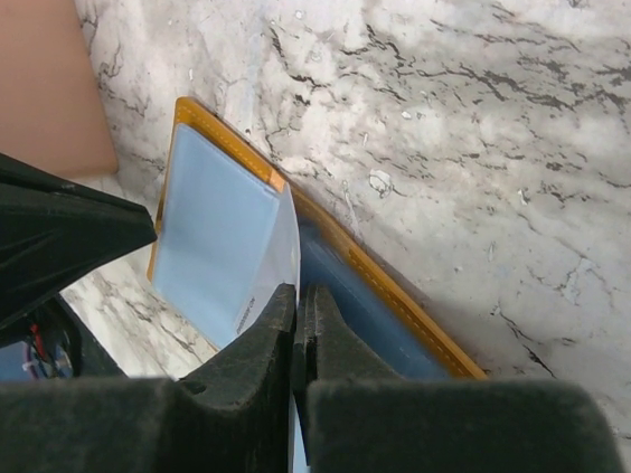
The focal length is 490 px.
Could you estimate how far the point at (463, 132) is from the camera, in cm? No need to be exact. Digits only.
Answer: 12
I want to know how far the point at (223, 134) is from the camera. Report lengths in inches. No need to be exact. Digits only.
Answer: 7
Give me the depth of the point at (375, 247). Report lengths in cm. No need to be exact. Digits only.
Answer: 15
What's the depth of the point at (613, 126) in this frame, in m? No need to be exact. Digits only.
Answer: 0.10
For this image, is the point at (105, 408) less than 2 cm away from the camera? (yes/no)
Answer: no
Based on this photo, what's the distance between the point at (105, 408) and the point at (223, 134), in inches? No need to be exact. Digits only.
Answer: 6
